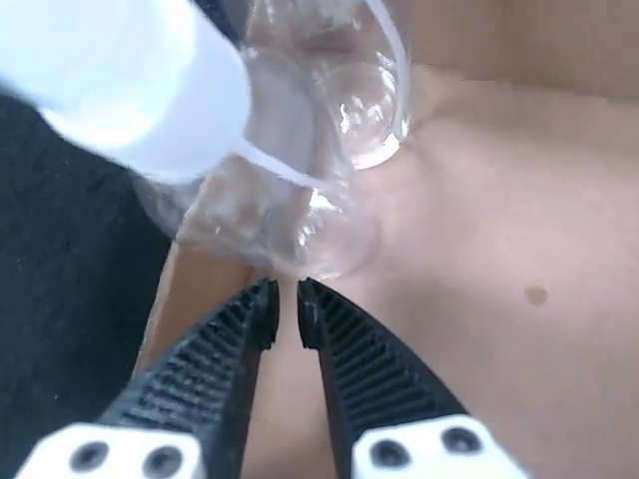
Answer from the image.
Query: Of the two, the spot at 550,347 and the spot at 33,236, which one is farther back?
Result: The spot at 33,236
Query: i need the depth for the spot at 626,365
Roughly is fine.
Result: ~14 centimeters
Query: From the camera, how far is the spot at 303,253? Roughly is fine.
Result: ~17 centimeters
